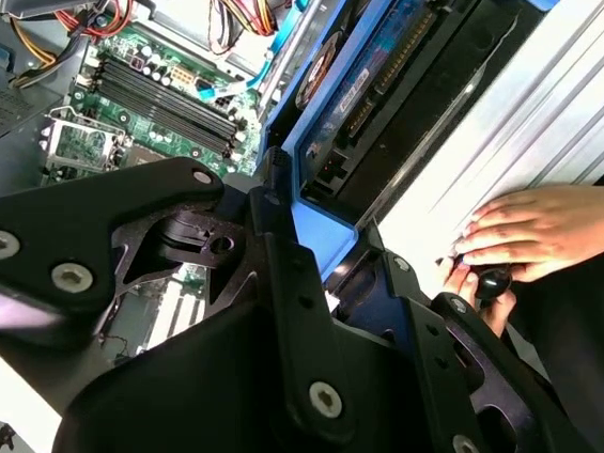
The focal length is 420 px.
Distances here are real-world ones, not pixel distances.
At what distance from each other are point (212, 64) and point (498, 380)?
1.162 feet

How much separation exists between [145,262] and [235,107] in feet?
1.03

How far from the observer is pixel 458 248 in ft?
1.61

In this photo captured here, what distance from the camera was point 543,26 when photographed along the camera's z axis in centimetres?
38.4

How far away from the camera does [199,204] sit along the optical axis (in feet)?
0.34

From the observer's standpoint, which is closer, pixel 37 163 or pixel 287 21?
pixel 287 21

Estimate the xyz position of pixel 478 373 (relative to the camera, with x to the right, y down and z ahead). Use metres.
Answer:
(0.044, 0.037, 0.108)

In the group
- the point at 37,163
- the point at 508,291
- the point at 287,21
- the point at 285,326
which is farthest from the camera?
the point at 508,291

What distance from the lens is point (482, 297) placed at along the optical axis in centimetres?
49.1

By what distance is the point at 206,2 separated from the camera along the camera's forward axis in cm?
35.4

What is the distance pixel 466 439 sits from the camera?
0.07m

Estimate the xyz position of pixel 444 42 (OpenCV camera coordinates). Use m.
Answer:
(0.039, -0.051, 0.116)

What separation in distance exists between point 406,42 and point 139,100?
32.4 centimetres

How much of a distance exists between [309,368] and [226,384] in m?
0.01

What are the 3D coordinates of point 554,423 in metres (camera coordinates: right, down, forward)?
(0.053, 0.042, 0.091)

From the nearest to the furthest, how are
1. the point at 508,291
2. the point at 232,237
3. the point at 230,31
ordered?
the point at 232,237
the point at 230,31
the point at 508,291

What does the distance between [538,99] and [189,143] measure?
34.6cm

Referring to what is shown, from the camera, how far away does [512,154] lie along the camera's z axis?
450 millimetres

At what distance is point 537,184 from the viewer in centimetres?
46.9

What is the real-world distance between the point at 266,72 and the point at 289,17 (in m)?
0.05

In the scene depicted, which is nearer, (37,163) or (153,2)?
(153,2)

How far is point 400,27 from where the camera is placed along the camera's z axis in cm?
11.8

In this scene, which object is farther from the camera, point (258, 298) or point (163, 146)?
point (163, 146)
